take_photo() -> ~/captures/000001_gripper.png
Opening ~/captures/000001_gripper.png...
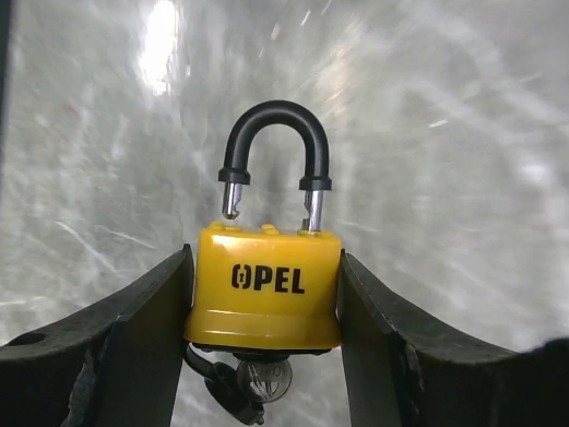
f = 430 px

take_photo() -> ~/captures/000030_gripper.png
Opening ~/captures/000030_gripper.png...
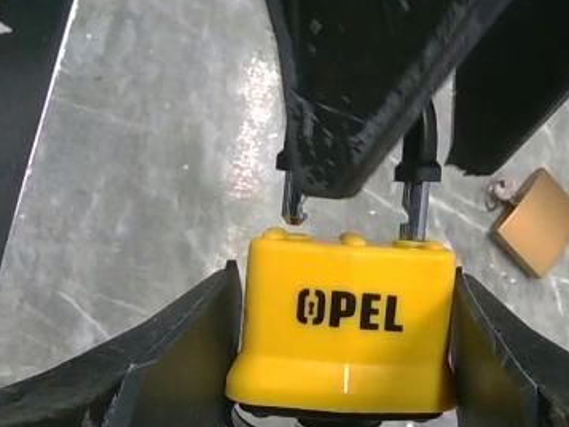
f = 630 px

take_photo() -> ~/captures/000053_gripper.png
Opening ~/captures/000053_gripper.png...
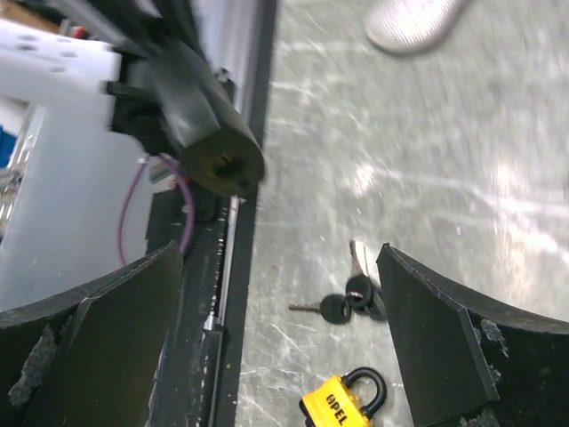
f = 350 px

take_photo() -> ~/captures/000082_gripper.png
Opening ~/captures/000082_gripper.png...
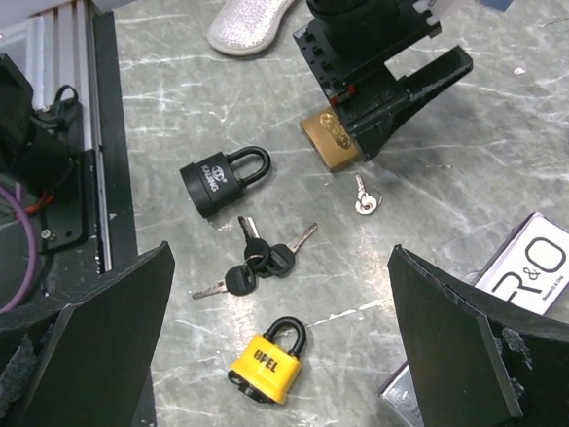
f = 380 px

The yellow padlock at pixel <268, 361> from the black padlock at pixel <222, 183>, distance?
Approximately 16.9 cm.
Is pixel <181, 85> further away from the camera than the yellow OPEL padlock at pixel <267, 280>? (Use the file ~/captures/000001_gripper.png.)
Yes.
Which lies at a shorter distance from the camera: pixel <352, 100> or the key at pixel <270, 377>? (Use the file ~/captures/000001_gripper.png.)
The key at pixel <270, 377>.
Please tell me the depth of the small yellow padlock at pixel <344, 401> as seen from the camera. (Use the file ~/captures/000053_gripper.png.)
Approximately 26.8 cm.
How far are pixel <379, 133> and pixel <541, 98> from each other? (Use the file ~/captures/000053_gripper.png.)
Approximately 13.8 cm.
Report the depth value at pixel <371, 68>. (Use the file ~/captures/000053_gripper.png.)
Approximately 38.4 cm.
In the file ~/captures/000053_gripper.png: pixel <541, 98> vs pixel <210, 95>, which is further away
Pixel <541, 98>.
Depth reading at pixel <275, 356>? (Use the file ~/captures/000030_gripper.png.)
Approximately 12.8 cm.
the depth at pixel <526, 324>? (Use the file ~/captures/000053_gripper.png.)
Approximately 6.7 cm.
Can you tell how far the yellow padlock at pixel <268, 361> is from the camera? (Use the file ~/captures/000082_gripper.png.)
Approximately 30.1 cm.
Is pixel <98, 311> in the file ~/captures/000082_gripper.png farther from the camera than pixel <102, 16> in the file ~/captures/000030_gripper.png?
No.
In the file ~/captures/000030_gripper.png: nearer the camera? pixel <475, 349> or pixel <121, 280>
Pixel <475, 349>.
